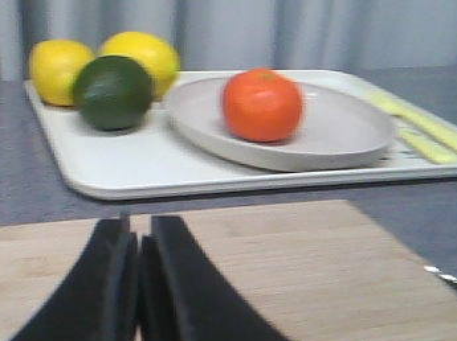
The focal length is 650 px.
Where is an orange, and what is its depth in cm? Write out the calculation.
Pixel: (262, 101)
Edge pixels: (223, 105), (302, 105)
Size in pixels = 302 − 223 = 79 px
True size ≈ 6.6 cm
Distance = focal length × true size ÷ size in pixels = 650 × 6.6 ÷ 79 = 54.3 cm
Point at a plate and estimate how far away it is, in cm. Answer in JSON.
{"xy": [342, 134], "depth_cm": 60.4}
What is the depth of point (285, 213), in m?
0.42
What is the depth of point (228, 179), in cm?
47.4
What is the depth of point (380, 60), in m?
0.88
